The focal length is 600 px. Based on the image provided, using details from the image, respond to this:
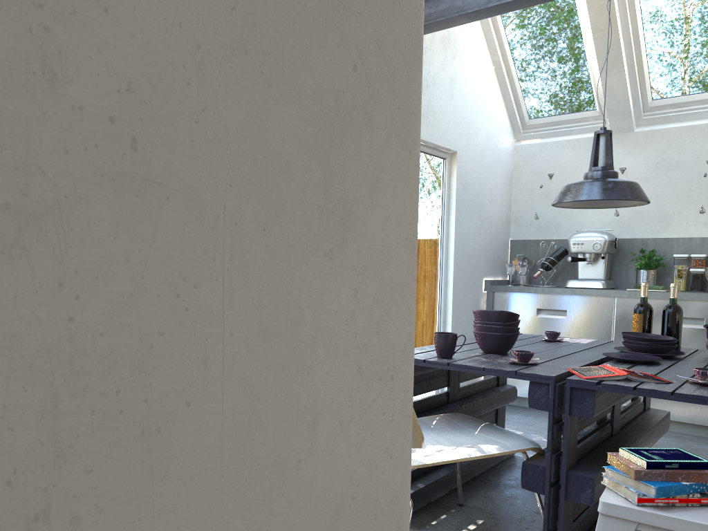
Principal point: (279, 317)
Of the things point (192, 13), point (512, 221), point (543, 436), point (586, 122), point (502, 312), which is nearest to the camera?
point (192, 13)

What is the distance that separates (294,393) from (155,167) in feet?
0.98

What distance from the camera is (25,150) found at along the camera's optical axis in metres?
0.44

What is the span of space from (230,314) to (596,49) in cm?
520

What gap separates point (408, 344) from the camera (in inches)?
34.6

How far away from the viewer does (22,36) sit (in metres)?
0.44

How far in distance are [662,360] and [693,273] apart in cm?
250

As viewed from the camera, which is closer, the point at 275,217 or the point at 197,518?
the point at 197,518

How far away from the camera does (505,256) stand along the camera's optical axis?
570 cm

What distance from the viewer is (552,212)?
550cm

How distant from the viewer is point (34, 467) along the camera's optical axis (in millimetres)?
466

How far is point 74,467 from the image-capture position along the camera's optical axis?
491mm

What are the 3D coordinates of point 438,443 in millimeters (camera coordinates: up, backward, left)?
(-541, -2589, -674)

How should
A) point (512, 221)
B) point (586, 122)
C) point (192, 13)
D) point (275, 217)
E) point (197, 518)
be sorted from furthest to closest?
point (512, 221) → point (586, 122) → point (275, 217) → point (197, 518) → point (192, 13)

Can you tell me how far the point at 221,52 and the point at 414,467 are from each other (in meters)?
2.11

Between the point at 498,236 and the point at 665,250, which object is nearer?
the point at 665,250

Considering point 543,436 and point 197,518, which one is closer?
point 197,518

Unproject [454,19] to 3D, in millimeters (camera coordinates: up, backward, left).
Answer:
(1663, -3381, -998)

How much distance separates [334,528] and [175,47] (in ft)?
1.91

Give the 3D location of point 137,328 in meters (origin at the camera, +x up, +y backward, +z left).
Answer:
(-0.01, -0.53, 0.12)

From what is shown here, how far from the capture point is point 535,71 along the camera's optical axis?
5219mm

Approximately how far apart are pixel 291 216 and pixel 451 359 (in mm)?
2133

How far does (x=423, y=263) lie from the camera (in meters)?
4.70
